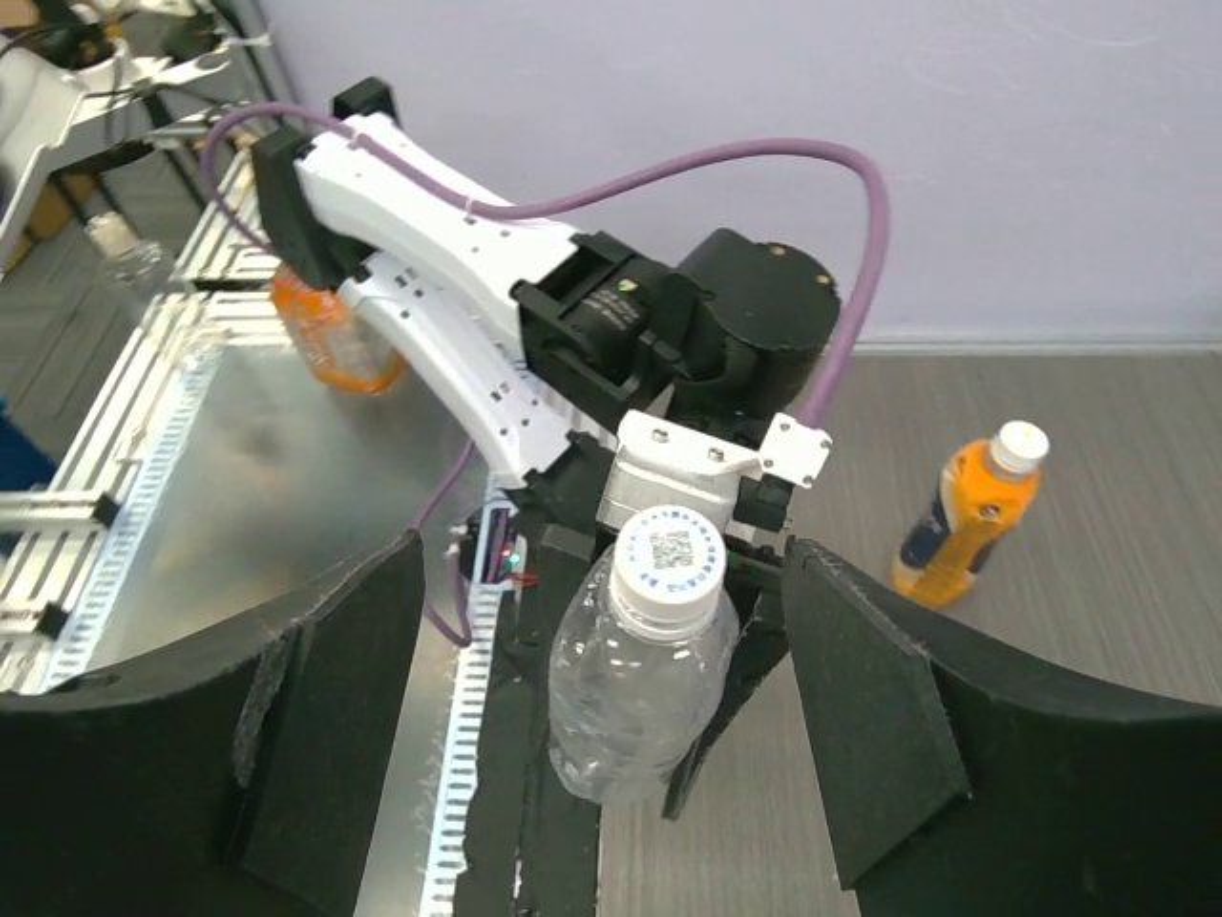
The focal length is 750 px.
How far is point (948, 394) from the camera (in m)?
0.780
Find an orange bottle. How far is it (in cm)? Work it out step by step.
Location: (990, 478)
Edge pixels: (938, 490), (1004, 534)
Apparent span = √((1004 - 938)² + (534 - 490)²) = 79 px
Real span ≈ 5.4 cm
Depth = focal length · real span / apparent span = 750 · 5.4 / 79 = 51.3 cm
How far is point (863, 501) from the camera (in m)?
0.714
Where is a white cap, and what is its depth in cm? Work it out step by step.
Location: (669, 568)
Edge pixels: (657, 639), (678, 507)
Apparent span = √((678 - 657)² + (639 - 507)²) = 134 px
Real span ≈ 3.6 cm
Depth = focal length · real span / apparent span = 750 · 3.6 / 134 = 20.1 cm
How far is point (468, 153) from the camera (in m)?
0.719
